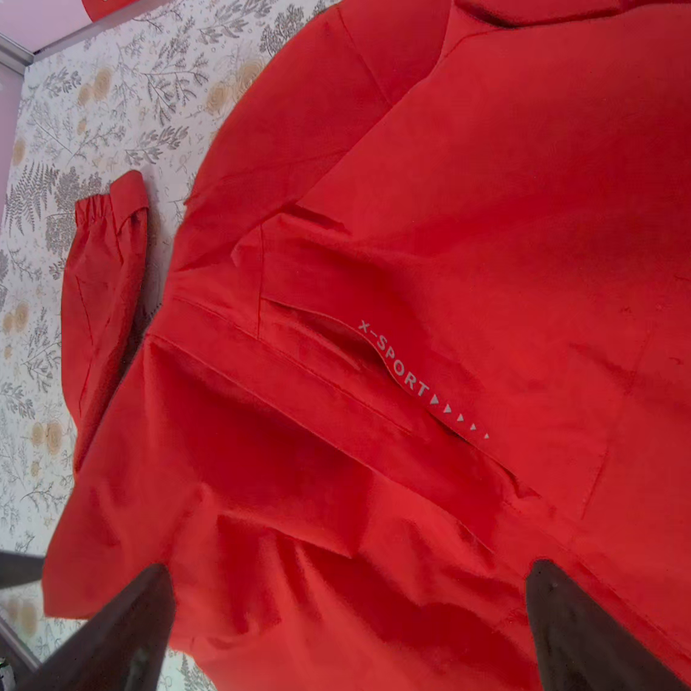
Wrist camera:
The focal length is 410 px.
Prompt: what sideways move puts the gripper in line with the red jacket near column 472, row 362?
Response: right: 0.065 m

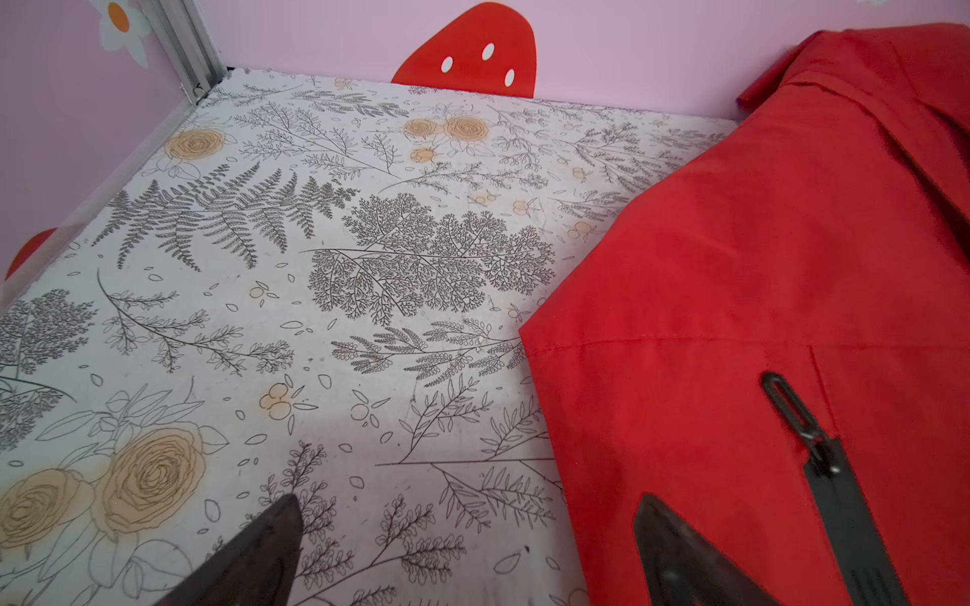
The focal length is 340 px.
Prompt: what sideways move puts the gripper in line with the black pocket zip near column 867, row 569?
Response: right: 0.147 m

